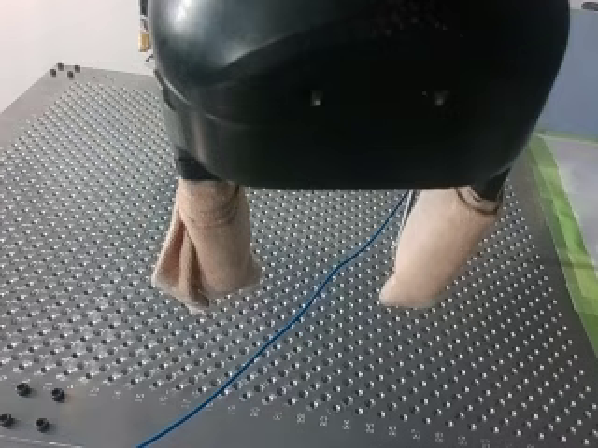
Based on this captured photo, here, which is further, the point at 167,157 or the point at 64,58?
the point at 64,58

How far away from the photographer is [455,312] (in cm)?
61.4

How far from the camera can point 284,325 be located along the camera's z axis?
1.882ft

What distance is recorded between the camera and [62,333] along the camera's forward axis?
21.27 inches

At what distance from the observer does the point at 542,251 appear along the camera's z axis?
0.721 meters

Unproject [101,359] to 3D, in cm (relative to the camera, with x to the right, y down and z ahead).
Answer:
(-18.1, 12.5, 51.9)

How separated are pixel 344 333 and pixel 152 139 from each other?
44.7 cm

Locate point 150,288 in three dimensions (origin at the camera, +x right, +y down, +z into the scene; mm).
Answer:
(-157, 68, 599)

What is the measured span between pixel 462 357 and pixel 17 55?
1.000 m

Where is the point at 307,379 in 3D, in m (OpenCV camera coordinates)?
(0.008, 0.145, 0.522)

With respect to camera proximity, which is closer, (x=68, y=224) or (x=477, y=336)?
(x=477, y=336)

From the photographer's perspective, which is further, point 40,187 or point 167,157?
point 167,157

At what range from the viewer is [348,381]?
0.525 m

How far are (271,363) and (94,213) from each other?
1.018 feet

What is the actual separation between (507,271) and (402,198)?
174 mm

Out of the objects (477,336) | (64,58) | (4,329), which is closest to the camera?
(4,329)

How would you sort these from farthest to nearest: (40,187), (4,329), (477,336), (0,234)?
(40,187), (0,234), (477,336), (4,329)

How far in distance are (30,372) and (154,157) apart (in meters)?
0.380

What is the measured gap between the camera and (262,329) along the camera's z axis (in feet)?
1.861

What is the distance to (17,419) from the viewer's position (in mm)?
462

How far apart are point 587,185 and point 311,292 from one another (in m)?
0.521

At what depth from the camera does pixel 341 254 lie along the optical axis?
672 millimetres

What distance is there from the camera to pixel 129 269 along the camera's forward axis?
620 mm
